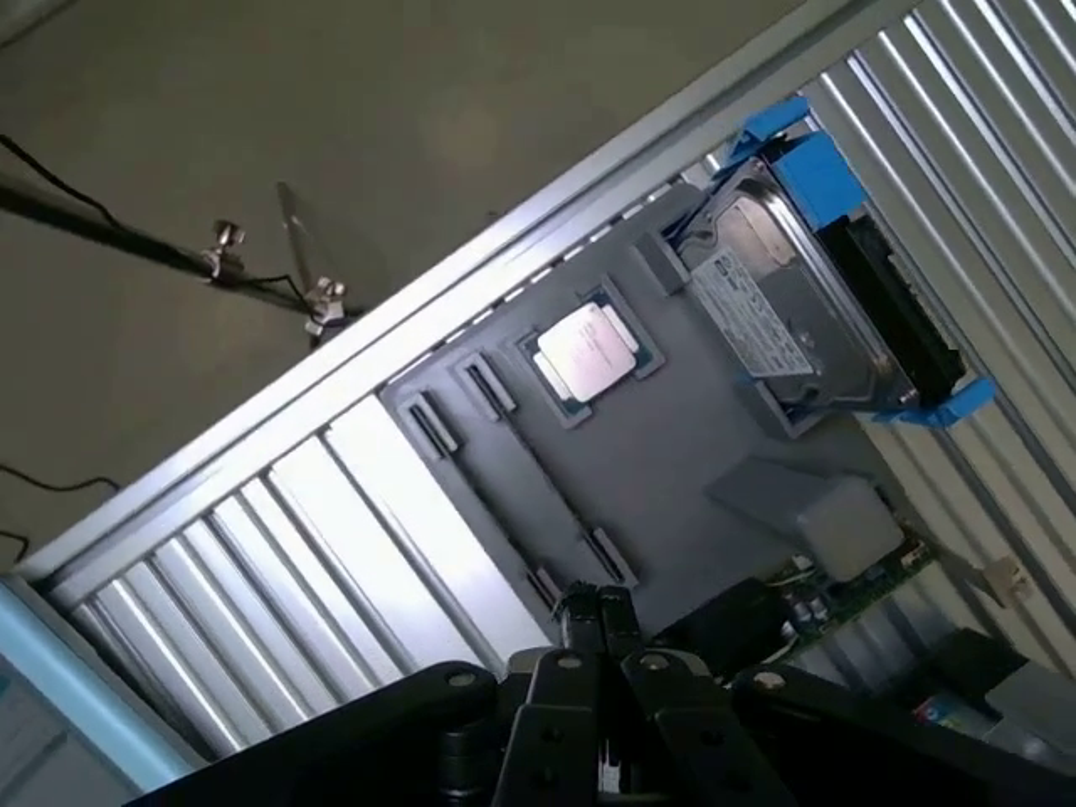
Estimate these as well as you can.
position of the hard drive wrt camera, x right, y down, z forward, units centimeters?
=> (8.7, -4.9, 25.0)
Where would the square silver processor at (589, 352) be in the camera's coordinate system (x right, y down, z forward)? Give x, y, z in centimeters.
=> (2.7, -3.0, 34.4)
